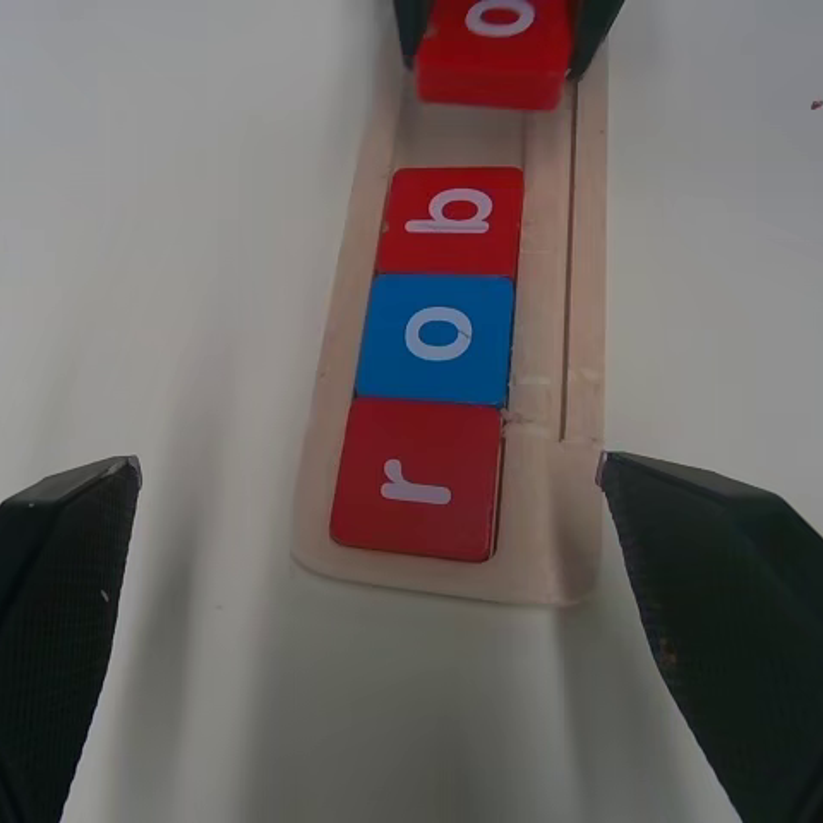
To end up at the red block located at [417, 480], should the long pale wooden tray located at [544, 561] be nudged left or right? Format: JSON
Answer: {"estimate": "left"}
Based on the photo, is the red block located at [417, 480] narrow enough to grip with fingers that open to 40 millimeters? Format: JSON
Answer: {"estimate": true}
